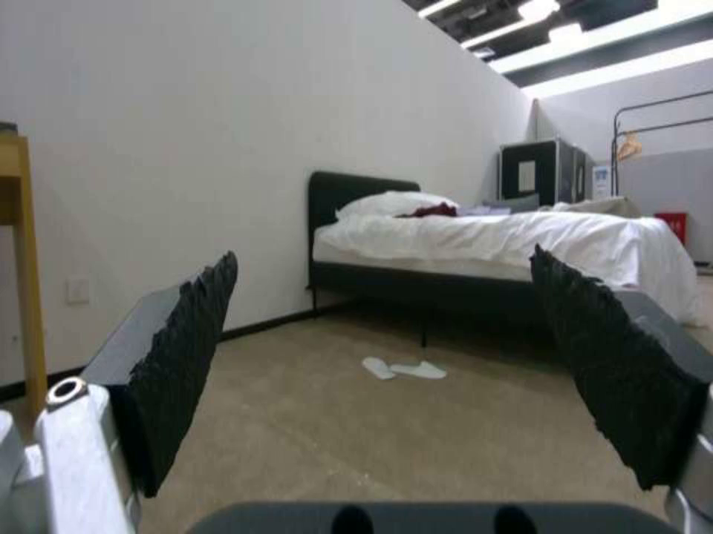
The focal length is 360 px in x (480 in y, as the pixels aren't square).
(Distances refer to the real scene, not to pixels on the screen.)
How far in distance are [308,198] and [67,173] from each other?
55.62 inches

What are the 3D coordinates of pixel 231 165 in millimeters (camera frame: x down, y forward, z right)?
(-478, 2263, -771)

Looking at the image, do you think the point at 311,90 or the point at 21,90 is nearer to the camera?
the point at 21,90

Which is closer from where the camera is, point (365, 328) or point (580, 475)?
point (580, 475)

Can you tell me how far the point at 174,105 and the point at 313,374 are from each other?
4.430ft

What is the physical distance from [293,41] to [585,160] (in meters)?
4.647

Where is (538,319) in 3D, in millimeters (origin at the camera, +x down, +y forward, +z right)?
(170, 1615, 813)

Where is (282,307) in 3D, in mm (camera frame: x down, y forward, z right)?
(205, 2558, -512)

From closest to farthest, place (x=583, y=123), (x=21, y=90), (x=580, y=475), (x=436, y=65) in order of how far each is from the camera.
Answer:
1. (x=580, y=475)
2. (x=21, y=90)
3. (x=436, y=65)
4. (x=583, y=123)

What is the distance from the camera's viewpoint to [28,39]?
1581 millimetres

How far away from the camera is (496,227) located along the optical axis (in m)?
1.732

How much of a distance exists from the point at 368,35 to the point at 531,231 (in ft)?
6.942

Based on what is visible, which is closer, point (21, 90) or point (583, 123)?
point (21, 90)

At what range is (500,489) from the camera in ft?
3.208

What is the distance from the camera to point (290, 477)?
1.038 metres

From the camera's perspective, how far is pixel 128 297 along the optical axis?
1.872 metres

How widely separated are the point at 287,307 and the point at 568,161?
4.154m

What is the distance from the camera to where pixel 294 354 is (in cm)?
200.3

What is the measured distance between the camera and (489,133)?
4.754 meters

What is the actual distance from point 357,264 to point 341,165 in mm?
860

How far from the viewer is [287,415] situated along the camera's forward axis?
136.8 centimetres

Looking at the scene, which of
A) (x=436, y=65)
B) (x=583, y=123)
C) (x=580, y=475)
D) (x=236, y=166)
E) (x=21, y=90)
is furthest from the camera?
(x=583, y=123)

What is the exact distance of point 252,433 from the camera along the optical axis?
4.141 ft
